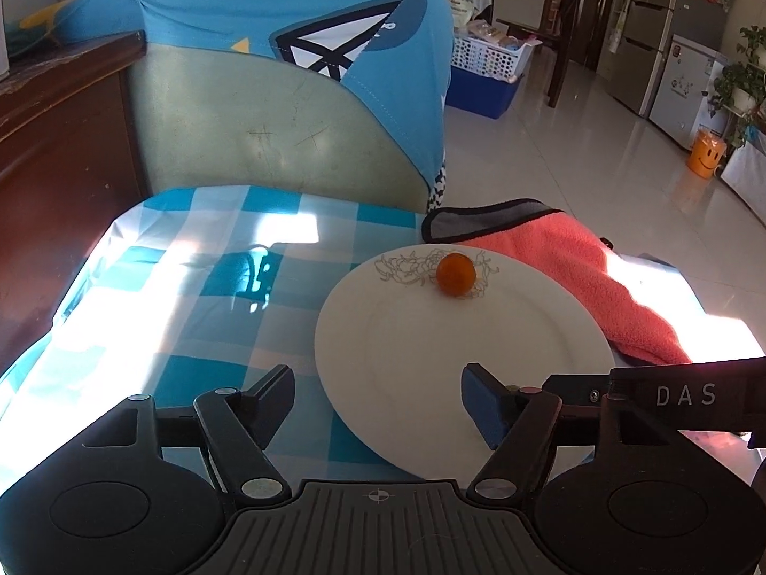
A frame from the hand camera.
Q1. width of the orange fruit @ (454,274) (millimeters)? Roughly is fine.
A1. 31

Q2. Please compute the straight-line distance between the dark wooden headboard @ (54,163) and the orange fruit @ (454,274). (Unit: millimeters) Roughly is fine.
A2. 329

